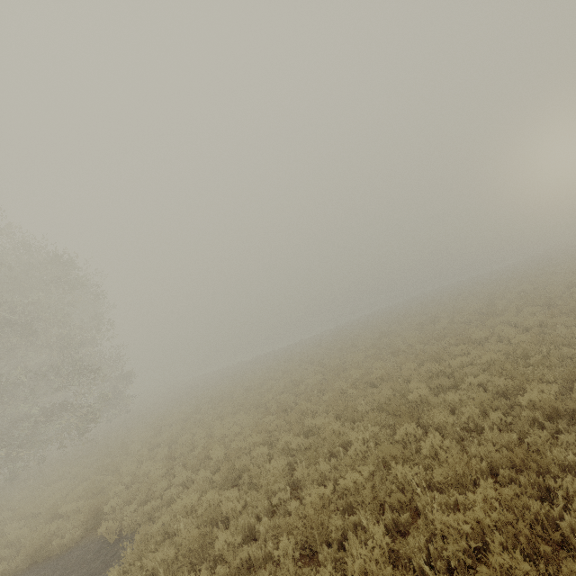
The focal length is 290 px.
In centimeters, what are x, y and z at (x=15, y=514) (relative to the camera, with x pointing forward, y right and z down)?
(1131, -1069, 889)

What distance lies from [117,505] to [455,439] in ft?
35.5

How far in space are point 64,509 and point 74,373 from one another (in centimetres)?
1020

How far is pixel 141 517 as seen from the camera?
8312 millimetres

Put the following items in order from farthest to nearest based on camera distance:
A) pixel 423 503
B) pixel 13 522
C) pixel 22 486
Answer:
pixel 22 486
pixel 13 522
pixel 423 503

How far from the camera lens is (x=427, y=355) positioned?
42.4 feet

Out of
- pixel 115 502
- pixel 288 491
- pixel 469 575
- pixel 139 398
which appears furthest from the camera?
pixel 139 398

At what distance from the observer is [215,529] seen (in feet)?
19.1

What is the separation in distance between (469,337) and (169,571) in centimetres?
1416

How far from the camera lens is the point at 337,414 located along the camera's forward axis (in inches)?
408

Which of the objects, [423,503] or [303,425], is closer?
[423,503]

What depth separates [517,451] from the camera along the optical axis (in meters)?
4.75

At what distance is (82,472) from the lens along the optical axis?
14.0m

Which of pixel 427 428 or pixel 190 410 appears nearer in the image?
pixel 427 428

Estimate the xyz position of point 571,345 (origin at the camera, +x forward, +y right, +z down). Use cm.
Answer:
(936, 920, 186)

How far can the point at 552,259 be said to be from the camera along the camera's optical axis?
3350 cm

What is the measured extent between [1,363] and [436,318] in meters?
34.5

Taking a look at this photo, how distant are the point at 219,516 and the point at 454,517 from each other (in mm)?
4935

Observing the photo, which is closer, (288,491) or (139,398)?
(288,491)

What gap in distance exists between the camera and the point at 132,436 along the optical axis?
63.2 ft

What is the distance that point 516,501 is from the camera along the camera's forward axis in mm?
4203
